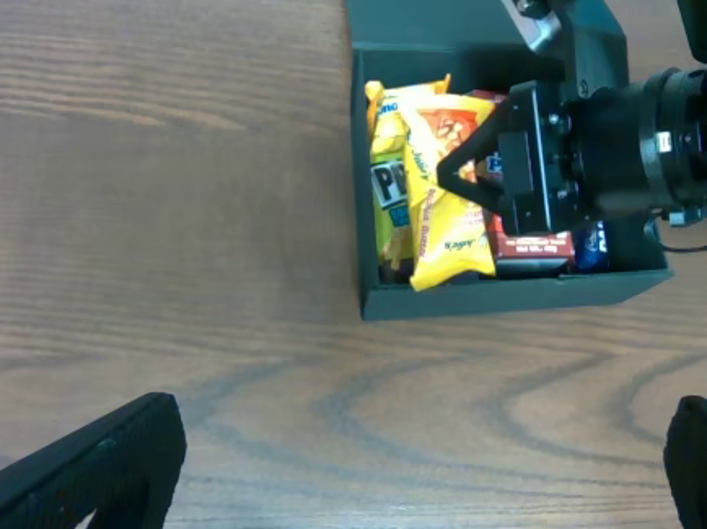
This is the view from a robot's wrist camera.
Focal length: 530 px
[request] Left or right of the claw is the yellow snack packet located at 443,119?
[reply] Going by the photo, right.
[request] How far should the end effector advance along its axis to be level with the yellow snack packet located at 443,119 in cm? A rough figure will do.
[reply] Approximately 31 cm.
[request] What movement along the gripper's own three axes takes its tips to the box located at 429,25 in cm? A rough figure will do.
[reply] Travel 1 cm to the right, 4 cm up and 37 cm forward.
